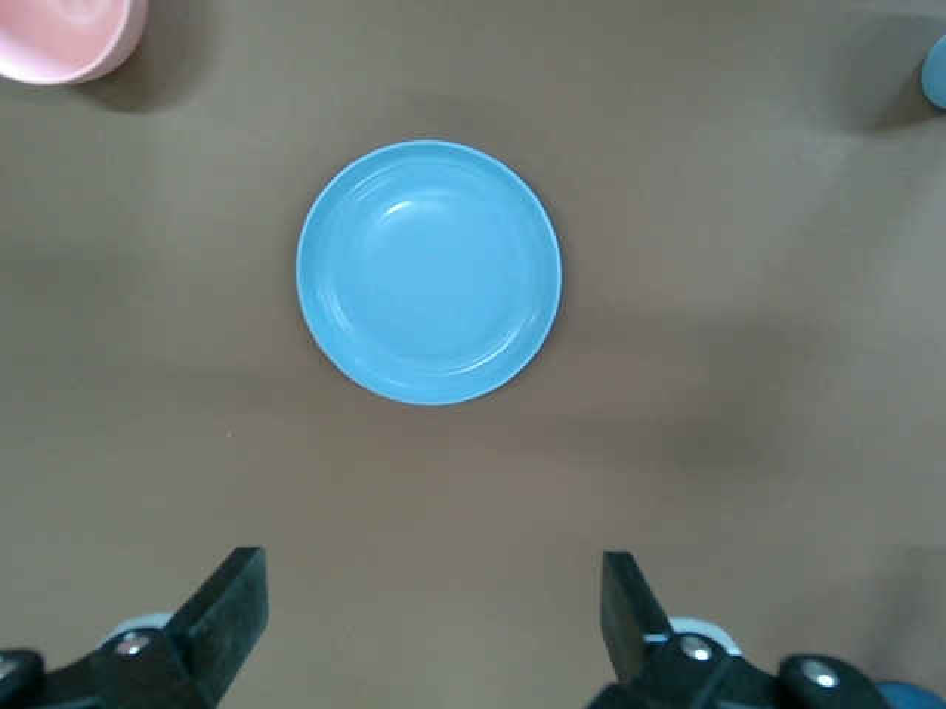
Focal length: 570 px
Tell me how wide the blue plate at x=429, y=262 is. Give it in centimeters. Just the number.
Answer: 20.0
